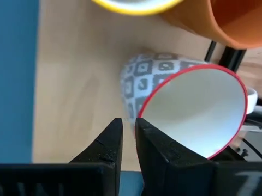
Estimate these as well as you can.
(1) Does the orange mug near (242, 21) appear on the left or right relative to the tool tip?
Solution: right
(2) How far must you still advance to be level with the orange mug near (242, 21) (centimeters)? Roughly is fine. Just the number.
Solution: 7
